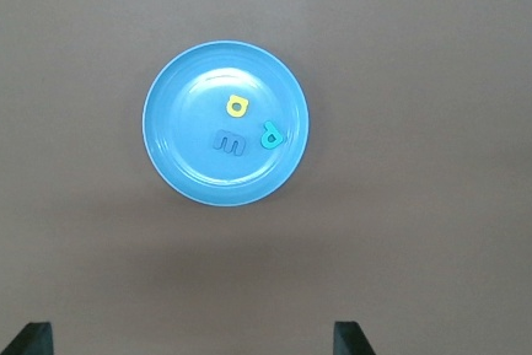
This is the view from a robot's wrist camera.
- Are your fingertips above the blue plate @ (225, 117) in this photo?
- No.
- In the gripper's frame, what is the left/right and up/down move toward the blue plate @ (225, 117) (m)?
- 0.010 m to the right / 0.068 m up.
